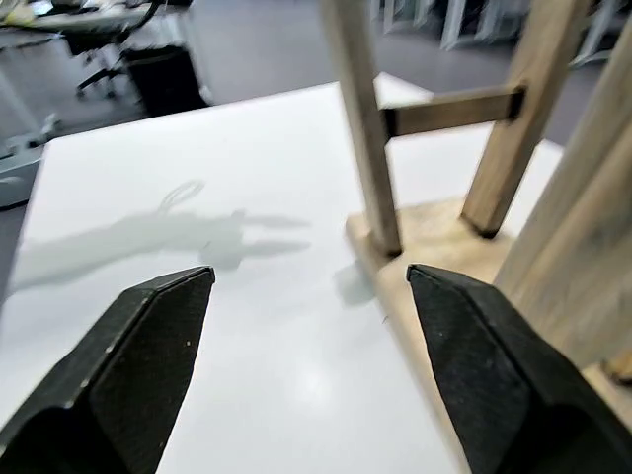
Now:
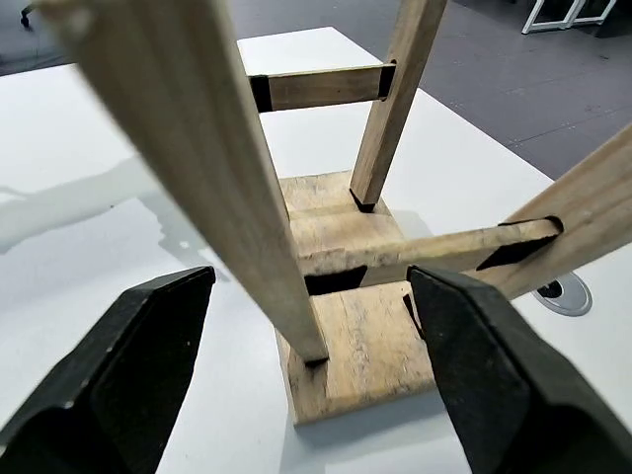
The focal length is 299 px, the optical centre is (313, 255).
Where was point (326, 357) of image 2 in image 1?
hidden
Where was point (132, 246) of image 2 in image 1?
[235, 275]
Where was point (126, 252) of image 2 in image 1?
[230, 281]
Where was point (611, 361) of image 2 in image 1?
out of view
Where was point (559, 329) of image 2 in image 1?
out of view
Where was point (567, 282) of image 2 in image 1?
out of view
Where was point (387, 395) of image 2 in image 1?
hidden
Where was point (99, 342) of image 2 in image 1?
on the gripper
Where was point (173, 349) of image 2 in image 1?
on the gripper
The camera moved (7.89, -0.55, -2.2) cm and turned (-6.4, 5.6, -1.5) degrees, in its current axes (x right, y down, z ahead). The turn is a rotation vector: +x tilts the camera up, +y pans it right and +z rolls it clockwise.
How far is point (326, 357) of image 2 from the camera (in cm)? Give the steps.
In image 1: hidden, so can't triangulate
Depth ~ 21.9 cm
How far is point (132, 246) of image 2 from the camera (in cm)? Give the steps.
In image 1: (235, 275)
Lens distortion: small
Corrected for the turn = (235, 275) rotated by (6.4, -5.6, 1.5) degrees = (203, 239)
Disparity in x = 203 - 132 = 71 px
Pixels from centre = 203 - 313 = -110 px
Depth = (focal length * move right - pixels from centre * move ahead) / disparity = (299 * 7.89 - (-110) * (-2.2)) / 71 = (2359.11 - 242) / 71 = 2117.11 / 71 = 29.8 cm
